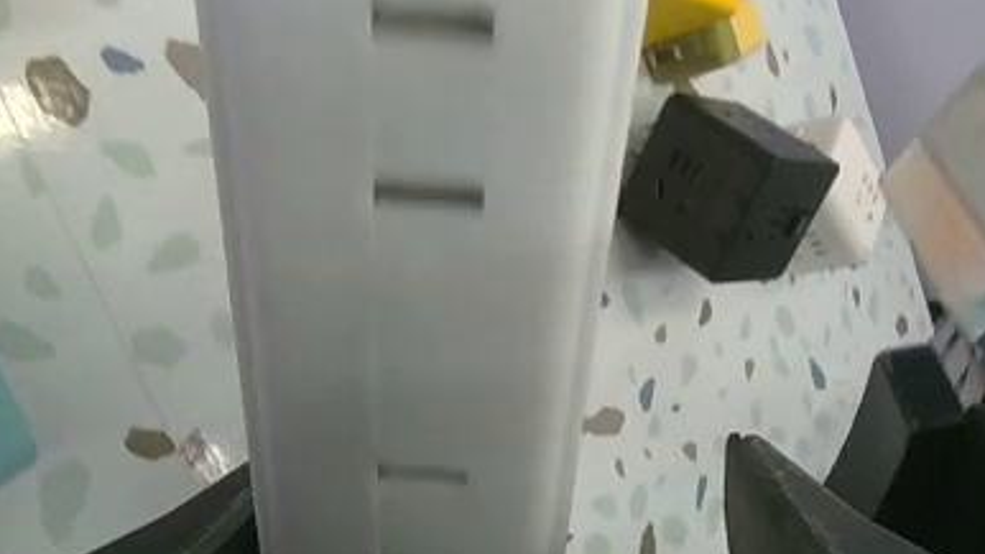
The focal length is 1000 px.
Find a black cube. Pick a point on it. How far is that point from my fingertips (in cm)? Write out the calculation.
Where the fingertips would meet: at (527, 453), depth ≈ 14.8 cm
Black cube: at (723, 190), depth ≈ 40.4 cm
Ahead = object depth − fingertip depth = 40.4 − 14.8 = 25.6 cm
Right of the fingertips ≈ 6.5 cm
Down from the fingertips ≈ -6.4 cm
Distance = √(ahead² + right² + down²) = √(25.6² + 6.5² + (-6.4)²) = 27.2 cm
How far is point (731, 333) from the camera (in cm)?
49.6
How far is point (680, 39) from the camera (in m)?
0.441
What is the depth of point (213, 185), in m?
0.293
